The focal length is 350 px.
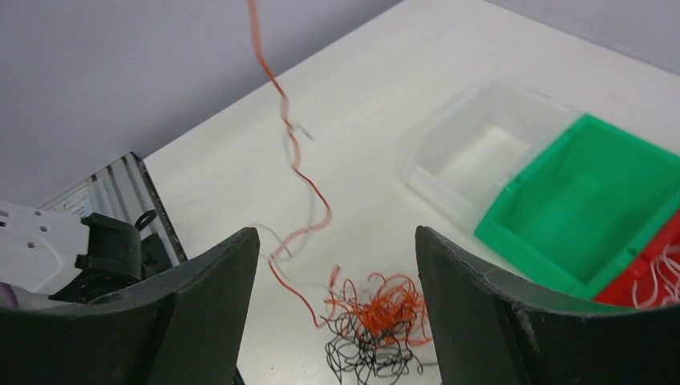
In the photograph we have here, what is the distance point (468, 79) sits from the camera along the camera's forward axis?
0.56 metres

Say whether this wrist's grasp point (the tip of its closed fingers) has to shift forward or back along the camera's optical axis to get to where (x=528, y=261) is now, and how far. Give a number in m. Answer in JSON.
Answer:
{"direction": "forward", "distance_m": 0.202}

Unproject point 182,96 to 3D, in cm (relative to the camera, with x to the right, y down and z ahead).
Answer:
(-28.6, -17.9, 63.4)

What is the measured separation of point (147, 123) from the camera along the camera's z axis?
0.63 metres

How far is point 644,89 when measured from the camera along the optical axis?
1.588ft

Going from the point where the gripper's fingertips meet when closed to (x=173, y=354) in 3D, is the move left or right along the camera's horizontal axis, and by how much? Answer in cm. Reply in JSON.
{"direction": "left", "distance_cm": 3.4}

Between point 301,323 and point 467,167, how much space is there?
0.30 meters

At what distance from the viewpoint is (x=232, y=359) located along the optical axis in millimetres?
114

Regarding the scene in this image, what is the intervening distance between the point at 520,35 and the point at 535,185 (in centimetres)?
34.9

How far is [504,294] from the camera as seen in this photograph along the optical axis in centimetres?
7.6

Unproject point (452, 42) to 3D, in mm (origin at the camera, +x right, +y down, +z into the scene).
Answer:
(207, -275, 625)

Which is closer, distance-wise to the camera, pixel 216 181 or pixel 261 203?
pixel 261 203

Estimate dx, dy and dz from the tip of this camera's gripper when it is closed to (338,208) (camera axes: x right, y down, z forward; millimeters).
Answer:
(2, 4, 327)

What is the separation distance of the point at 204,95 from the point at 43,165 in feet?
0.94

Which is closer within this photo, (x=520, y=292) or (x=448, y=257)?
(x=520, y=292)

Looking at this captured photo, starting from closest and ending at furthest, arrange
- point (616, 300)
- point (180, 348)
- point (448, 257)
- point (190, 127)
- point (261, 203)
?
1. point (180, 348)
2. point (448, 257)
3. point (616, 300)
4. point (261, 203)
5. point (190, 127)

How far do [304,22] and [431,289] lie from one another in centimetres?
67.9

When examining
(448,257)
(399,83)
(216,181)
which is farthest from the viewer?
(399,83)

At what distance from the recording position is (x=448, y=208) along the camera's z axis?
411 millimetres

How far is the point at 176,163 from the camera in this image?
595mm

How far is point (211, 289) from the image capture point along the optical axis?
95mm

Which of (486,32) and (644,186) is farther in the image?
(486,32)

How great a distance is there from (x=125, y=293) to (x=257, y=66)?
2.197ft

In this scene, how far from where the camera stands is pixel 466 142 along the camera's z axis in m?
0.49

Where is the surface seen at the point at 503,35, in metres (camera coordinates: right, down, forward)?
(0.292, -0.278, 0.605)

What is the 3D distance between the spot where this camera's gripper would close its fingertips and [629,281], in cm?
29.3

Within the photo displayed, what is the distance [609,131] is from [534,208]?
113mm
